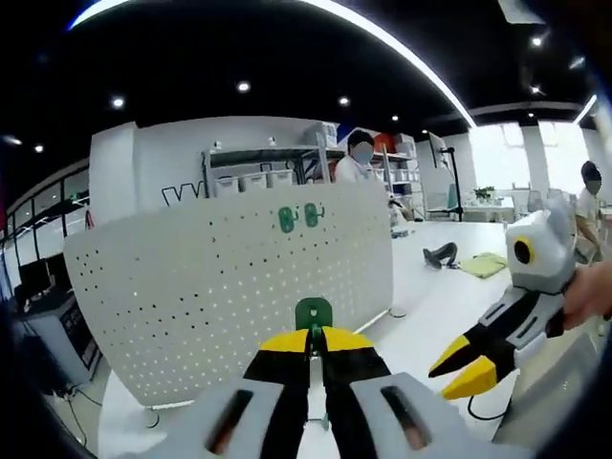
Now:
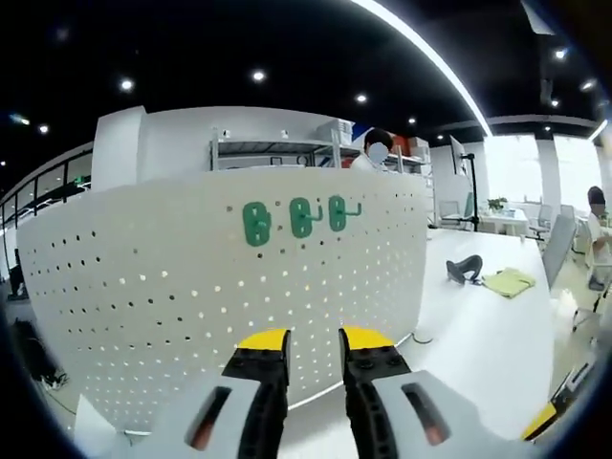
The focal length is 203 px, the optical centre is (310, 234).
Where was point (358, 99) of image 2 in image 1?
[340, 102]
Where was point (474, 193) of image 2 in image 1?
[456, 185]
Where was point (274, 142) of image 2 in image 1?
[263, 150]
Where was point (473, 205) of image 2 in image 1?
[457, 196]
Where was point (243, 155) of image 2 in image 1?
[234, 163]
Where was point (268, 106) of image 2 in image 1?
[254, 114]
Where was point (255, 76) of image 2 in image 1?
[240, 87]
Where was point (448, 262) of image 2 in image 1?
[425, 250]
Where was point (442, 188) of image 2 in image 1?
[430, 182]
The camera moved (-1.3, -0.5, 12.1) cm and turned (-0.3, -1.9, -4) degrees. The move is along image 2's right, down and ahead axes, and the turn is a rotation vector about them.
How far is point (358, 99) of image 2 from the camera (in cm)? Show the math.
In image 1: (340, 102)
Lens distortion: too large to triangulate
Depth ≈ 290.3 cm
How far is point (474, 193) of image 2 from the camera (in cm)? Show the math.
In image 1: (456, 185)
Lens distortion: too large to triangulate
Depth ≈ 141.7 cm
